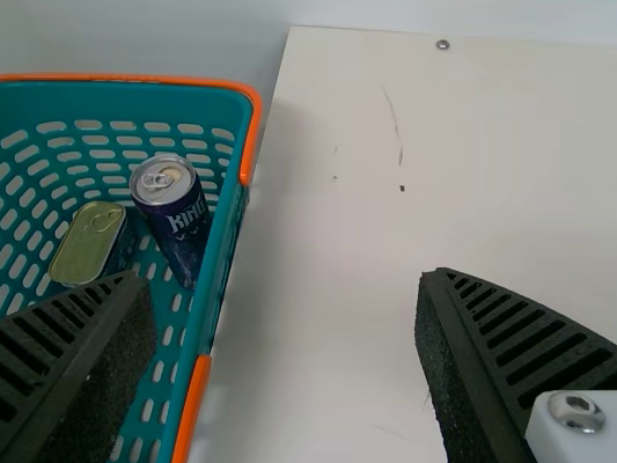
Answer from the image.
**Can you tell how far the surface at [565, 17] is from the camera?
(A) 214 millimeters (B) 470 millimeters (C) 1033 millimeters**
B

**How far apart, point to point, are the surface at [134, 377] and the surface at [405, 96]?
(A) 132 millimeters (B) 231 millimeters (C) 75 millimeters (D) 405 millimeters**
D

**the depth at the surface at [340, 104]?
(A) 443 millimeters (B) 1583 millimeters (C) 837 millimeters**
A

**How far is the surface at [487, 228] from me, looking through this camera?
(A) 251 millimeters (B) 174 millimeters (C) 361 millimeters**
C

